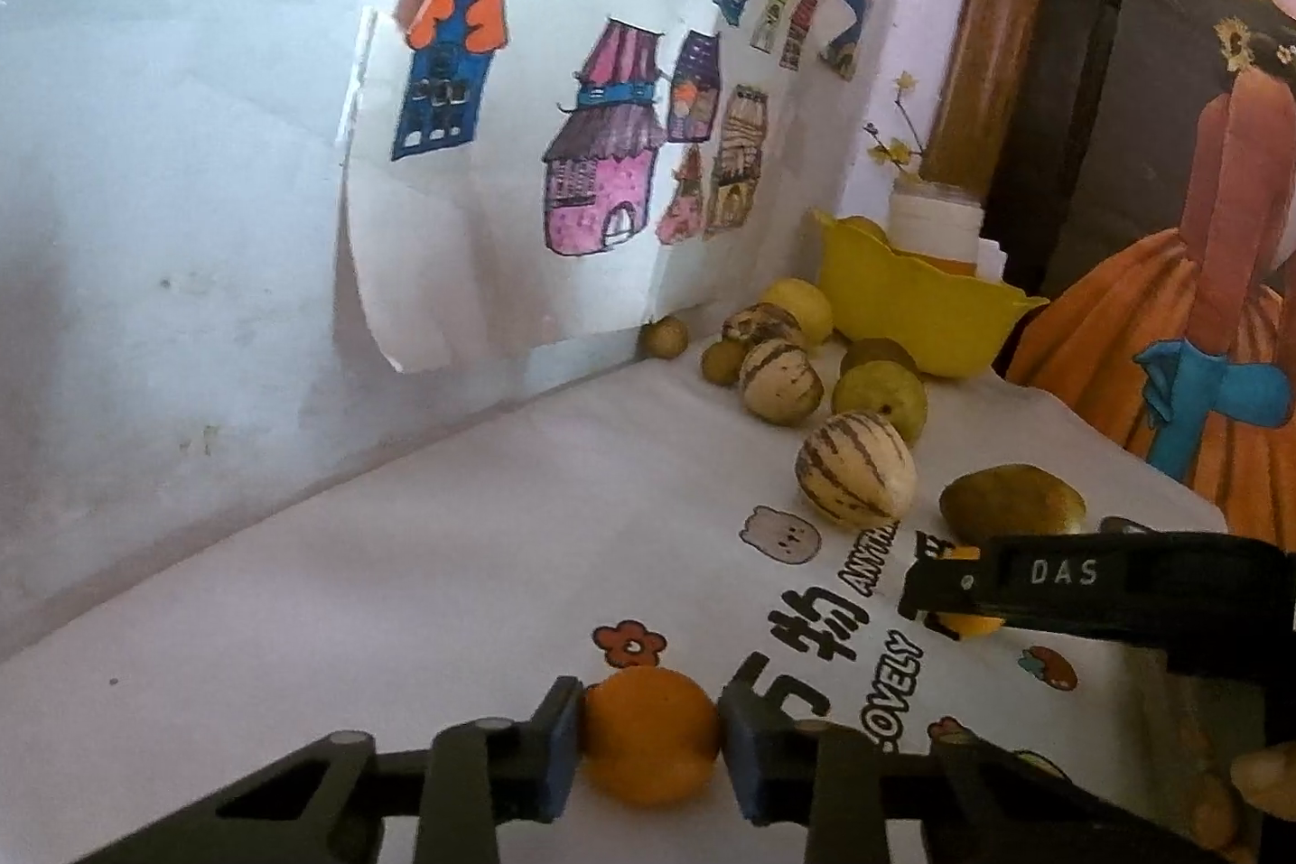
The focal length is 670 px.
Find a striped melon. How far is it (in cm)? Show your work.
Location: (853, 466)
Endpoints: (823, 425), (893, 521)
Size in the image = sqrt((893 - 823)**2 + (521 - 425)**2) = 119 px
Physical size ~ 5.0 cm
Depth = focal length * physical size / size in the image = 670 * 5.0 / 119 = 28.2 cm
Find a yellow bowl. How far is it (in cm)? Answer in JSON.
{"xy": [954, 323], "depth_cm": 48.0}
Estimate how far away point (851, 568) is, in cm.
26.5
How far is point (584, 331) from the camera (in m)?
0.309
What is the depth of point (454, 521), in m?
0.227
